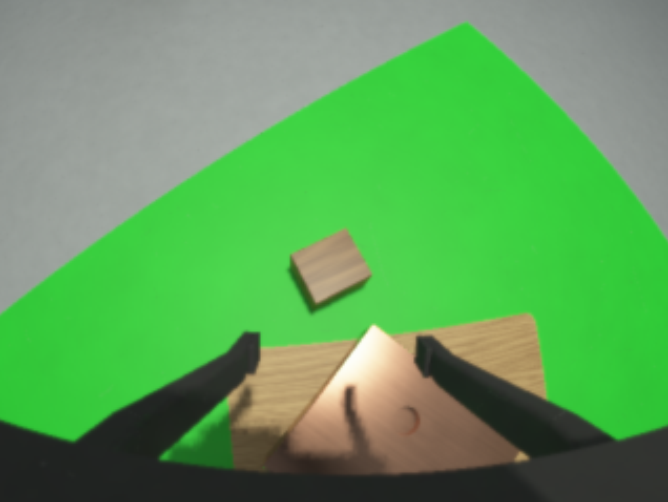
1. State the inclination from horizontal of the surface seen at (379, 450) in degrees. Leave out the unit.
0
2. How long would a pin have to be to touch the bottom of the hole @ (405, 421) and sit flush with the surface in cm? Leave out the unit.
1.0
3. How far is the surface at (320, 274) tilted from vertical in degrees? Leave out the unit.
90
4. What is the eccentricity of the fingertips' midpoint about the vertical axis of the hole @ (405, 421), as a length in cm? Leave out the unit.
7.5
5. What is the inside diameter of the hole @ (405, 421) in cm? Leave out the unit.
2.1
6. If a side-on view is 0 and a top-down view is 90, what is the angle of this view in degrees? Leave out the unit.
71
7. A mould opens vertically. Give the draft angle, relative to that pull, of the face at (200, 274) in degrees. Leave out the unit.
90
